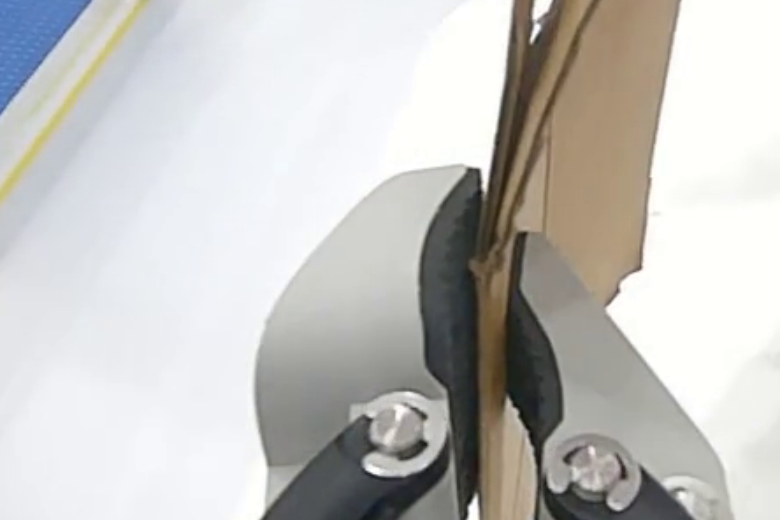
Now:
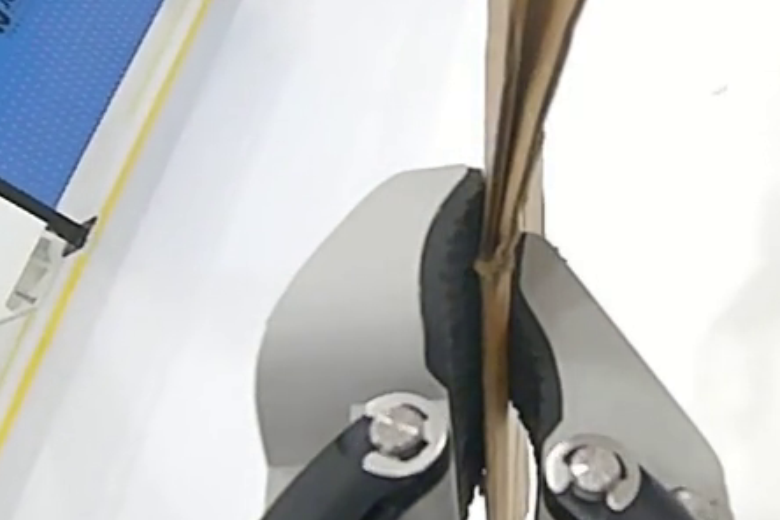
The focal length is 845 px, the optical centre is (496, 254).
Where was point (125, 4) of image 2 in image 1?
out of view
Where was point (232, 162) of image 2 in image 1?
[138, 175]
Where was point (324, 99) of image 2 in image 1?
[244, 127]
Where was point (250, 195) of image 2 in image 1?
[151, 213]
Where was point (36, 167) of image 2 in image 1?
out of view
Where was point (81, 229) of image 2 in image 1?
out of view
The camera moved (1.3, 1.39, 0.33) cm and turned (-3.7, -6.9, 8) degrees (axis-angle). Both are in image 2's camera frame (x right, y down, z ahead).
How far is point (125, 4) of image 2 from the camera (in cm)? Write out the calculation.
Match in image 1: out of view, so can't triangulate
Estimated depth ≈ 339.6 cm
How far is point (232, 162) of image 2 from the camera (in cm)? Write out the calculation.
Match in image 1: (138, 175)
Lens distortion: small
With the camera's turn undone = (138, 175) rotated by (3.7, 6.9, -8) degrees = (240, 166)
Disparity in x = 240 - 232 = 8 px, too small to triangulate
Estimated depth ≈ 253.3 cm
